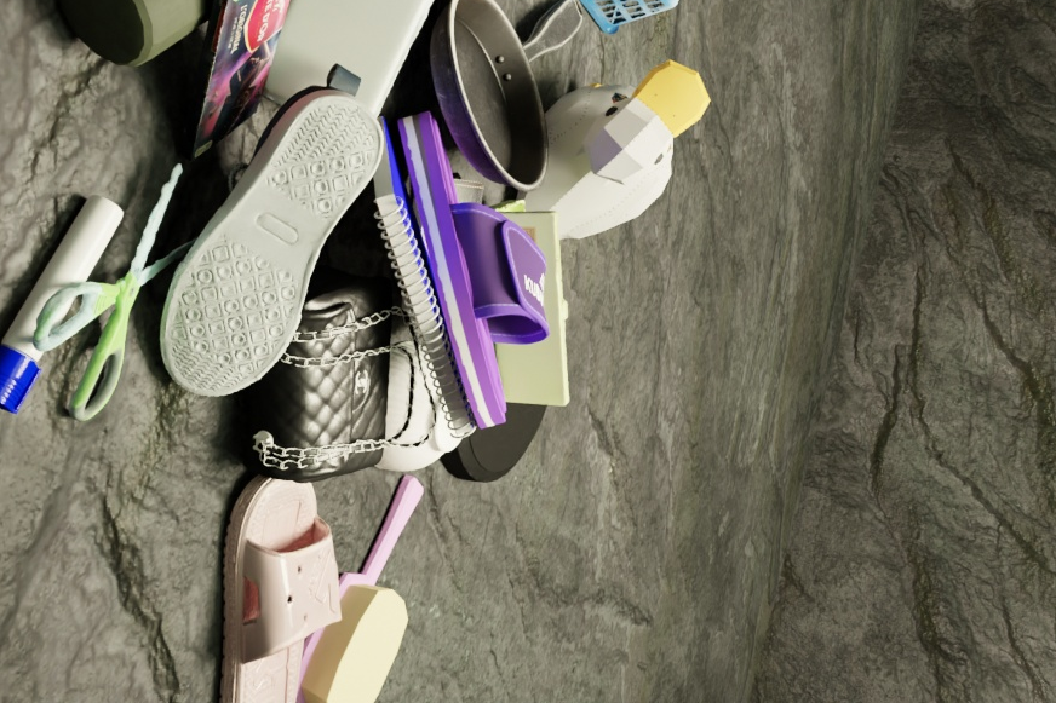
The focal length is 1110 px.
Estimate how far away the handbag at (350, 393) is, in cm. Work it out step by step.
Opposite edges: (331, 281), (329, 478)
Physical size across the line of sight: about 14.7 cm
Size in the image = sqrt((331 - 329)^2 + (478 - 281)^2) = 197 px
Depth = focal length * physical size / size in the image = 1110 * 14.7 / 197 = 82.8 cm
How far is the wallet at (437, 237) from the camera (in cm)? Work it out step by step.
Opposite edges: (426, 169), (471, 325)
Physical size across the line of sight: about 14.7 cm
Size in the image = sqrt((471 - 426)^2 + (325 - 169)^2) = 162 px
Depth = focal length * physical size / size in the image = 1110 * 14.7 / 162 = 100.7 cm
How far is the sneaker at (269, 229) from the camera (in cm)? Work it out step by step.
Opposite edges: (349, 70), (190, 390)
Physical size across the line of sight: about 24.0 cm
Size in the image = sqrt((349 - 190)^2 + (390 - 70)^2) = 357 px
Depth = focal length * physical size / size in the image = 1110 * 24.0 / 357 = 74.6 cm
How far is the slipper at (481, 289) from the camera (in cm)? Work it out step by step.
Opposite edges: (417, 113), (503, 421)
Physical size across the line of sight: about 25.4 cm
Size in the image = sqrt((503 - 417)^2 + (421 - 113)^2) = 320 px
Depth = focal length * physical size / size in the image = 1110 * 25.4 / 320 = 88.1 cm
